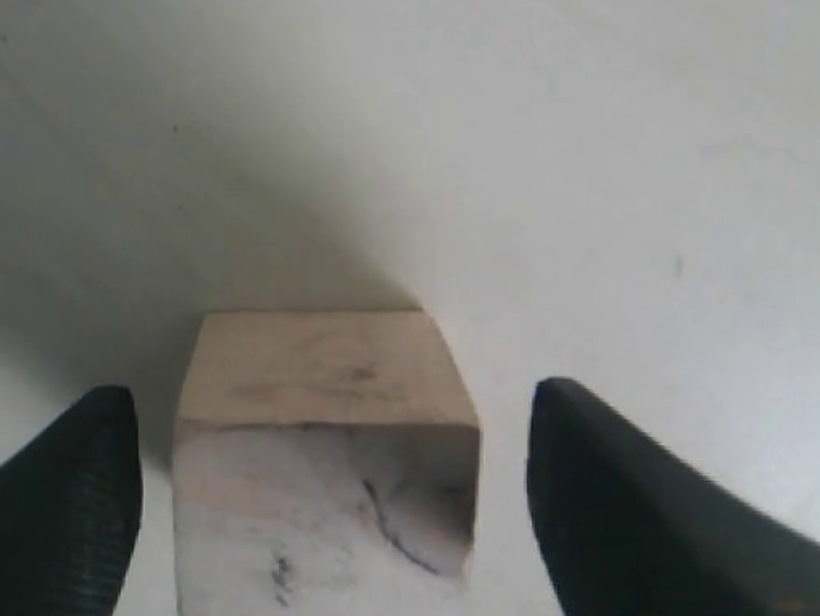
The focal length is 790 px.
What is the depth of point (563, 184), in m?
0.135
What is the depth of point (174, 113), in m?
0.130
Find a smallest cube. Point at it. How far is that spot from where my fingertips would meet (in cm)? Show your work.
Where the fingertips would meet: at (335, 445), depth ≈ 12.0 cm
Smallest cube: at (327, 445), depth ≈ 10.3 cm
Ahead = object depth − fingertip depth = 10.3 − 12.0 = -1.7 cm
Right of the fingertips ≈ -0.1 cm
Down from the fingertips ≈ -0.5 cm
Straight-line distance = √(ahead² + right² + down²) = √((-1.7)² + (-0.1)² + (-0.5)²) = 1.8 cm
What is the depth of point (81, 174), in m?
0.132
